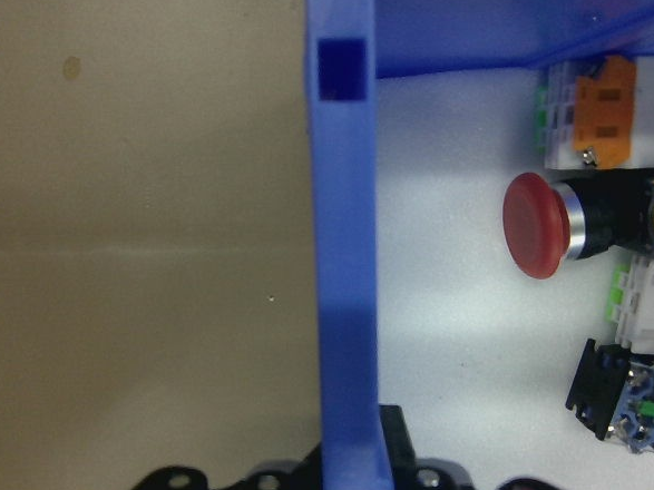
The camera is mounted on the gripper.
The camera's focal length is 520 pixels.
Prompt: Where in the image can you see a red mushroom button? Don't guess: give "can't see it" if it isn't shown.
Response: [537, 225]

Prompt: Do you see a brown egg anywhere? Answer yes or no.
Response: No

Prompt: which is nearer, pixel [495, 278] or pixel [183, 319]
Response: Pixel [495, 278]

